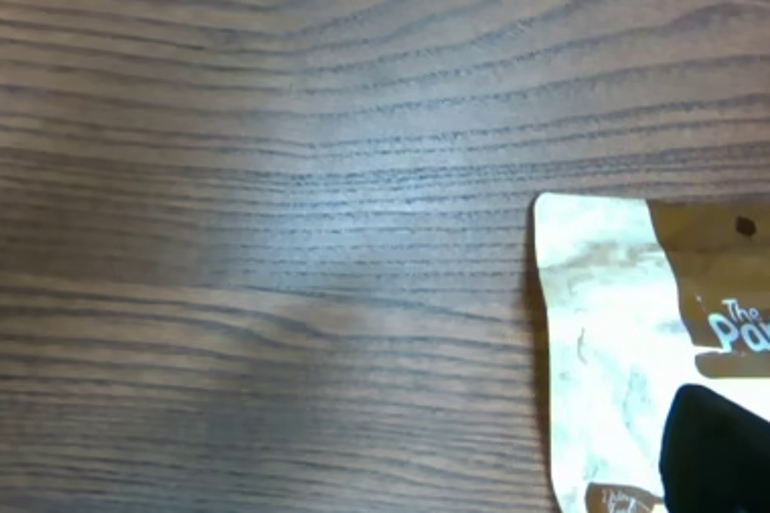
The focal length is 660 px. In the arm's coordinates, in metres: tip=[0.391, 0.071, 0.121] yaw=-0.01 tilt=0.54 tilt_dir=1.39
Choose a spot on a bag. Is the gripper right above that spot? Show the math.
Bag: at (766, 301)
Where the gripper would land: (265, 317)
Offset right in the image ~ 0.171 m
Offset up in the image ~ 0.007 m
Image right, in the arm's axes = (cos(yaw), sin(yaw)) = (cos(-0.01), sin(-0.01)) = (1.000, -0.010)
Image up, in the arm's axes = (-sin(yaw), cos(yaw)) = (0.010, 1.000)
Move = offset right * image right + offset up * image up = 0.171 * (1.000, -0.010) + 0.007 * (0.010, 1.000) = (0.171, 0.005) m
Goal = tip + move = (0.391, 0.071) + (0.171, 0.005) = (0.562, 0.076) m
Distance to move = sqrt(0.171**2 + 0.005**2) = 0.171 m
Lined up (within 0.02 m)? 0.171 >= 0.02, so no
